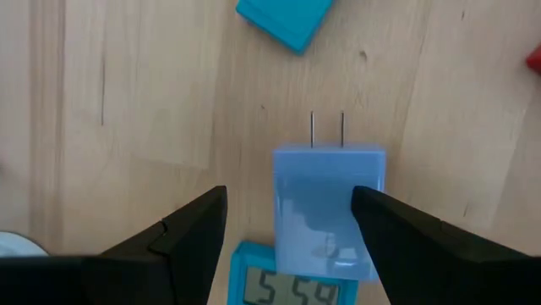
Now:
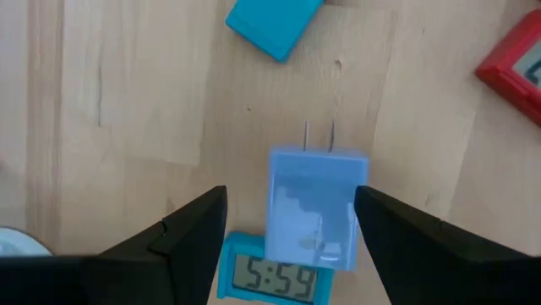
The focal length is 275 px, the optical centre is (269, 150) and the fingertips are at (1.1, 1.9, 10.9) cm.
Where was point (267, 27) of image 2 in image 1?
[283, 12]
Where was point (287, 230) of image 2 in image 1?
[298, 238]
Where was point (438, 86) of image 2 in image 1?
[479, 79]
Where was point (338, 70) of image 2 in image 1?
[363, 63]
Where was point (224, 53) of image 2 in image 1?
[235, 46]
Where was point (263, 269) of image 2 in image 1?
[277, 284]
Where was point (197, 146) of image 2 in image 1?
[206, 148]
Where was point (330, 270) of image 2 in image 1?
[353, 282]
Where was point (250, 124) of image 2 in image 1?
[264, 124]
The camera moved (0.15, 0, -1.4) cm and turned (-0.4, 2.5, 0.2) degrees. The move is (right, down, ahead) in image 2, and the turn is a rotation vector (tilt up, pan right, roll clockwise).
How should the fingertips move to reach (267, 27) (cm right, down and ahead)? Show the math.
In image 1: (283, 12)
Lens distortion: small
Corrected for the turn = (283, 12) rotated by (0.4, -2.5, -0.2) degrees = (271, 10)
Parallax in y = 10 - 27 = -17 px
Pixels from centre = 10 - 150 = -140 px
Depth = (focal length * move down - pixels from centre * move ahead) / parallax = (275 * 0 - (-140) * (-1.4)) / (-17) = (0 - 196) / (-17) = -196 / (-17) = 11.5 cm
Right of the camera = (x - centre x) * depth / focal length = (267 - 269) * 11.5 / 275 = -0.1 cm
Down from the camera = (y - centre y) * depth / focal length = (27 - 150) * 11.5 / 275 = -5.1 cm
From the fingertips = (right, down, depth) - fingertips = (-0.1, -5.1, 11.5) - (1.1, 1.9, 10.9) = (-1.2, -7.0, 0.6) cm
Between the fingers? no
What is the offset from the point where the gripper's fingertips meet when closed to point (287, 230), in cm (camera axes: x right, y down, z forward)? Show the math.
In image 1: (298, 238)
Lens distortion: small
Corrected for the turn = (298, 238) rotated by (0.4, -2.5, -0.2) degrees = (286, 235)
Parallax in y = 235 - 230 = 5 px, too small to triangulate
Estimated depth ~ 12.7 cm
Right of the camera = (x - centre x) * depth / focal length = (287 - 269) * 12.7 / 275 = 0.8 cm
Down from the camera = (y - centre y) * depth / focal length = (230 - 150) * 12.7 / 275 = 3.7 cm
From the fingertips = (right, down, depth) - fingertips = (0.8, 3.7, 12.7) - (1.1, 1.9, 10.9) = (-0.3, 1.8, 1.8) cm
Between the fingers? no
